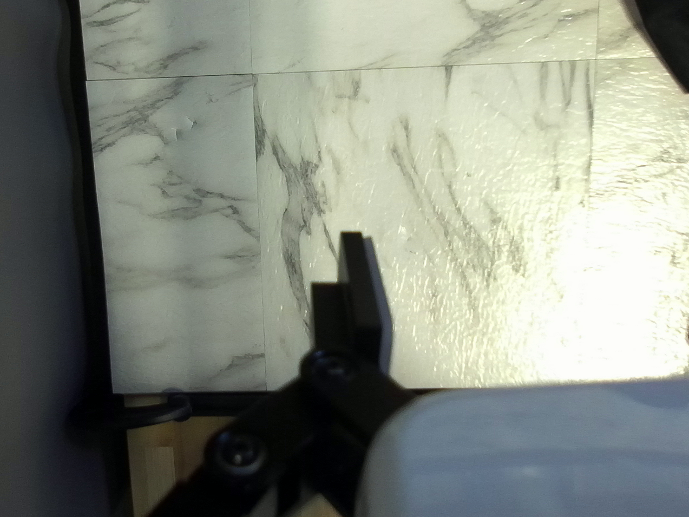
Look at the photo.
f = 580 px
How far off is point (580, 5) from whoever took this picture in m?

0.542 m

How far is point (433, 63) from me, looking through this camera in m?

0.545 m

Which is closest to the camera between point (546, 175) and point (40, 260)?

point (40, 260)

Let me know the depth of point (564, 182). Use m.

0.569 m

